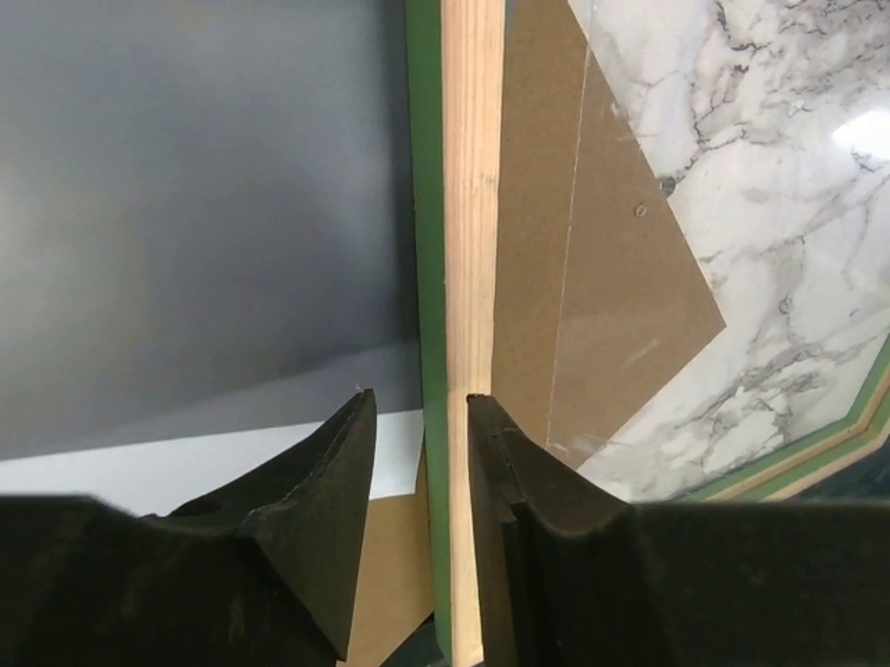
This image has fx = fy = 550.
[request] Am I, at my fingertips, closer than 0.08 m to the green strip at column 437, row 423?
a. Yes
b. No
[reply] a
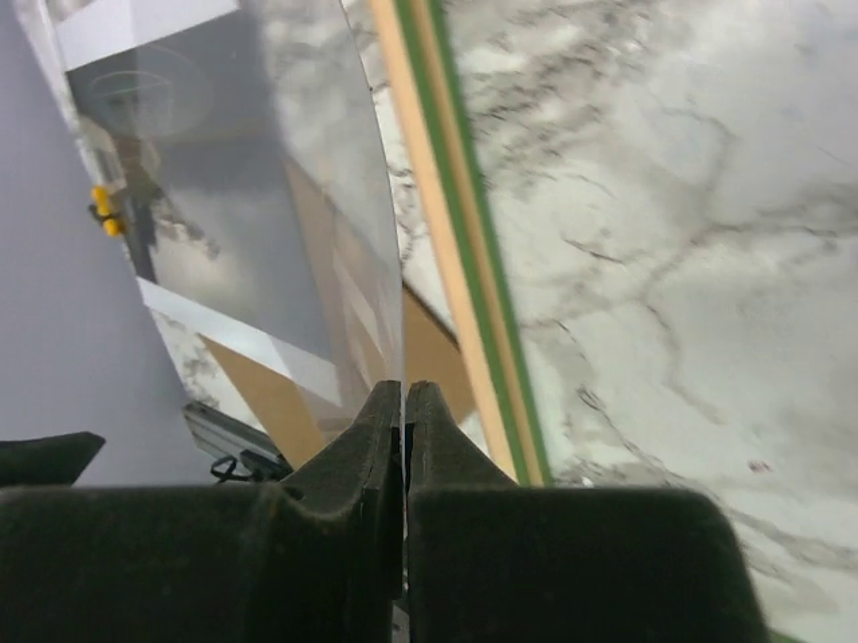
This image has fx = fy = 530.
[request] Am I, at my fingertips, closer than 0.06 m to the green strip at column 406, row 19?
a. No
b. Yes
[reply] a
